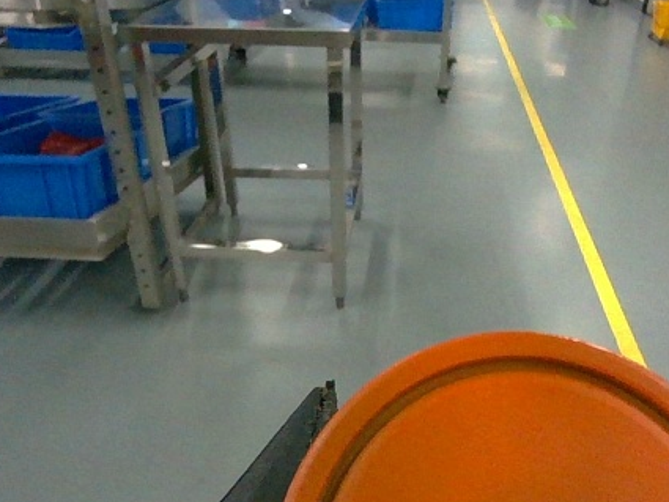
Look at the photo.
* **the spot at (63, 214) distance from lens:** 1.61 meters
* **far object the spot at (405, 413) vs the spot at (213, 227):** the spot at (213, 227)
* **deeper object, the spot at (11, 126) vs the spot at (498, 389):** the spot at (11, 126)
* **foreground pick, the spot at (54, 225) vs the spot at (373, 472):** the spot at (373, 472)
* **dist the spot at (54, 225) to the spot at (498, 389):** 1.67 meters
